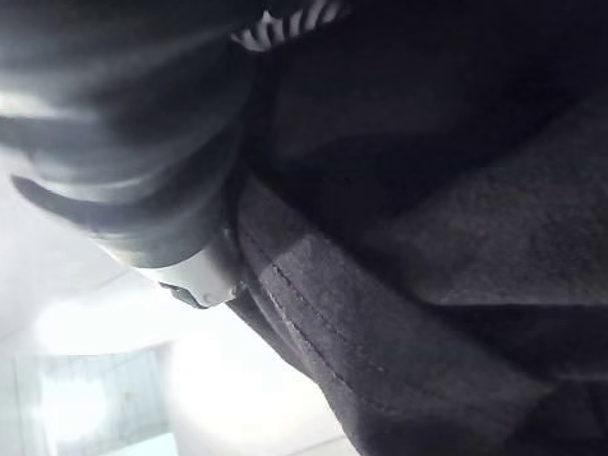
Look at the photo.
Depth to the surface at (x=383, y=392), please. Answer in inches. That's 2.9 inches.
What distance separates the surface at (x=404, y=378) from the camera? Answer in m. 0.076 metres, roughly.
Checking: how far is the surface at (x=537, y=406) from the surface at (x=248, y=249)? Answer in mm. Somewhere around 65 millimetres.
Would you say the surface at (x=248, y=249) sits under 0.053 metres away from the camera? no
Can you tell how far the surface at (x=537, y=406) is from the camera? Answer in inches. The depth is 3.0 inches.
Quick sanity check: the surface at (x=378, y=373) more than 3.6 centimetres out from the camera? yes
